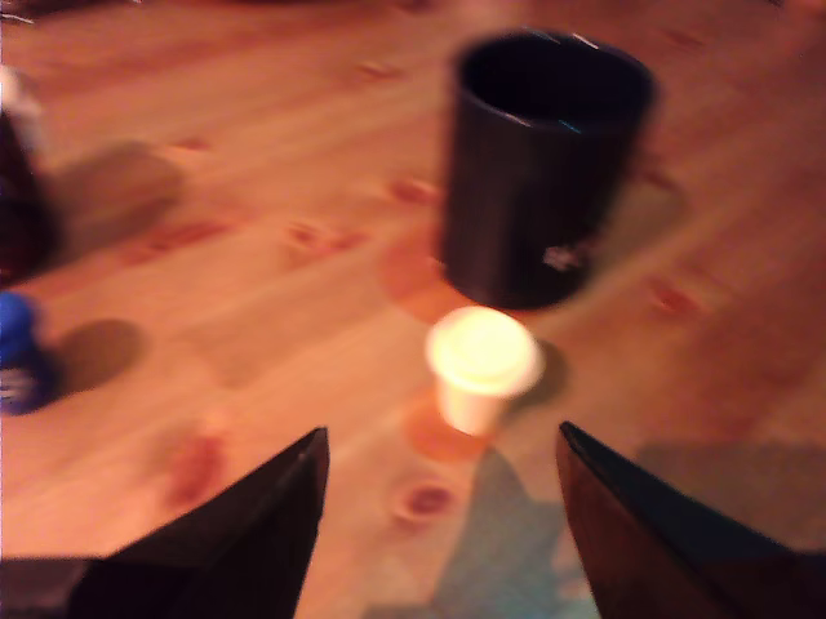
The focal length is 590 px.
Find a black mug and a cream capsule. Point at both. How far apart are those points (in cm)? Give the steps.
Black mug: pixel (541, 169), depth: about 22.0 cm
Cream capsule: pixel (482, 366), depth: about 20.0 cm
Offset in the image plane: about 7.6 cm
Depth offset = 22.0 - 20.0 = 2.0 cm
Total distance = sqrt(offset in the image plane^2 + depth offset^2) = sqrt(7.6^2 + 2.0^2) = 7.9 cm
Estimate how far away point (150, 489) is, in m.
0.208
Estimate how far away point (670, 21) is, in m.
0.522
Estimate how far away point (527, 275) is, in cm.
25.9
